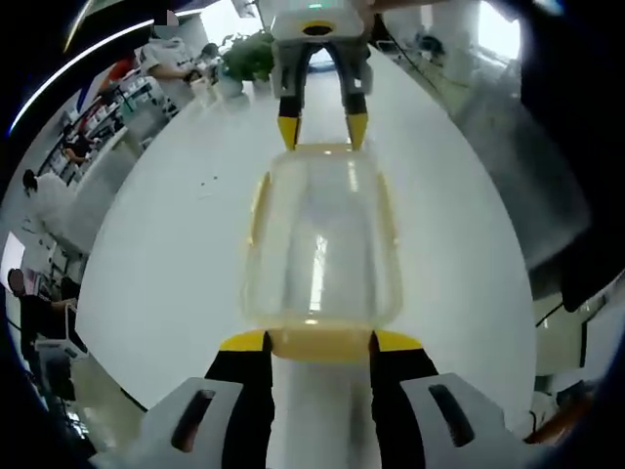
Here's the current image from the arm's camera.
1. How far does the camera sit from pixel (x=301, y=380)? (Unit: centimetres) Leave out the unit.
20.0
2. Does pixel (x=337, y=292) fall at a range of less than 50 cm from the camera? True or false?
true
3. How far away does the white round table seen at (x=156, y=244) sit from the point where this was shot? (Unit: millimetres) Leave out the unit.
339
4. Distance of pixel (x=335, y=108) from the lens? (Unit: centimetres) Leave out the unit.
47.9
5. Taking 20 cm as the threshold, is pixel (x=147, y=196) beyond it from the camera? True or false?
true
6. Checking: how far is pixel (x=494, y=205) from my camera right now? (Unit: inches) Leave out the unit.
10.8
